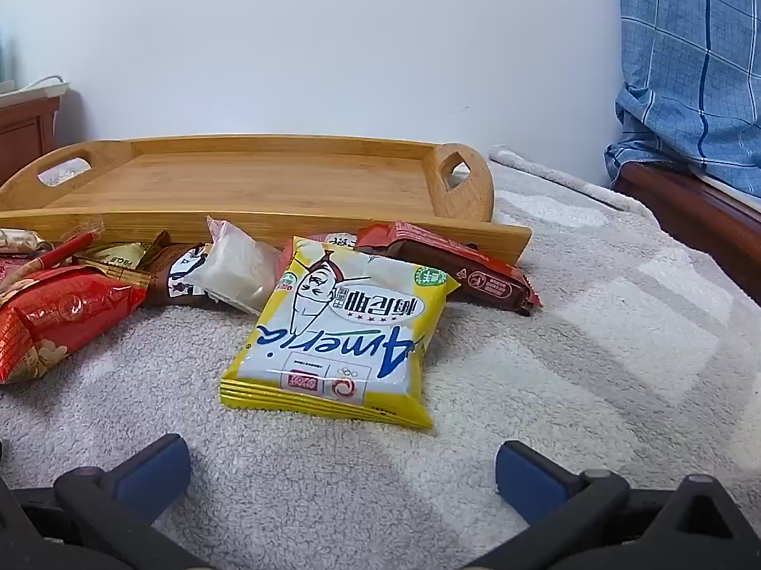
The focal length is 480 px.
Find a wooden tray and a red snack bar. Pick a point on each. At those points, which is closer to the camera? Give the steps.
Wooden tray: pixel (275, 186), depth ≈ 34.5 cm
Red snack bar: pixel (488, 281), depth ≈ 21.6 cm
Comparison: 21.6 < 34.5
Closer to the camera: red snack bar
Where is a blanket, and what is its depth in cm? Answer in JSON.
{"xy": [647, 370], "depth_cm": 19.3}
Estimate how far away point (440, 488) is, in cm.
14.7
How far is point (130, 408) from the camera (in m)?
0.170
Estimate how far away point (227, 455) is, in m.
0.155
